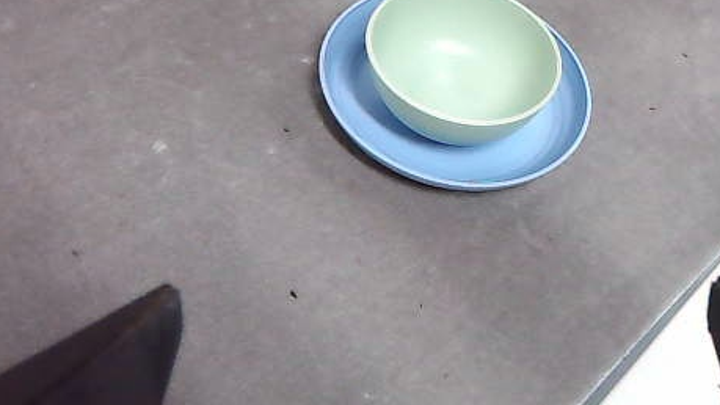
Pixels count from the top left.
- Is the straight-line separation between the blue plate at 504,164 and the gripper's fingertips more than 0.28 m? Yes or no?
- yes
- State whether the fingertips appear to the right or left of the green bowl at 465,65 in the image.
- left
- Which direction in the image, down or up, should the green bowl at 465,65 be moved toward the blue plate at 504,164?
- down
